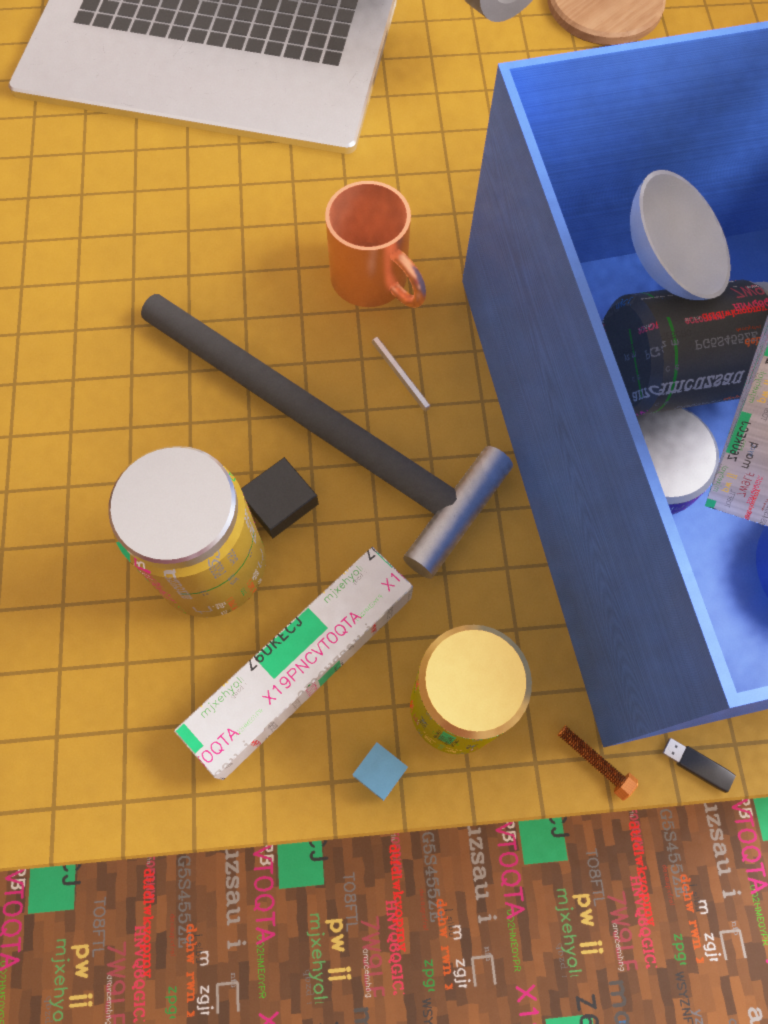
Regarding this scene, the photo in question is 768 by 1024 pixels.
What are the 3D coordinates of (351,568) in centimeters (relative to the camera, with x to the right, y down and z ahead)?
(-2.3, 4.0, 58.8)

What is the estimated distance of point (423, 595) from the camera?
2.031 feet

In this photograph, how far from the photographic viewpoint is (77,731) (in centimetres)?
58.2

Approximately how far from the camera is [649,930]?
4.085 ft

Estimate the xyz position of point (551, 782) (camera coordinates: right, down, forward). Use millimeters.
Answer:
(116, 188, 574)

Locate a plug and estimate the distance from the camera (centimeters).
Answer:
(699, 765), 57.1 centimeters

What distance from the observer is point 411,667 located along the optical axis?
0.600 meters

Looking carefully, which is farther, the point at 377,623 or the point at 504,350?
the point at 504,350

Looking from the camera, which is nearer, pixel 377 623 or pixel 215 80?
pixel 377 623

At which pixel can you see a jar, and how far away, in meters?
[686,345], 0.565 meters

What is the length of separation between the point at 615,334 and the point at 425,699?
309 millimetres

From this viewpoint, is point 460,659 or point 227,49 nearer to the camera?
point 460,659

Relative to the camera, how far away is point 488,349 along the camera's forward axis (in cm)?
67.5

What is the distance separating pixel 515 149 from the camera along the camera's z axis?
1.678 ft

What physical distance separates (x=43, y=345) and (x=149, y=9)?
37.5 centimetres

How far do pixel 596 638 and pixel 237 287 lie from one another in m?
0.418

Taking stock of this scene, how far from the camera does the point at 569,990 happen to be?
121.6 centimetres

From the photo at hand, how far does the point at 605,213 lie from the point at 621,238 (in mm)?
44

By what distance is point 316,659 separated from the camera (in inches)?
22.24
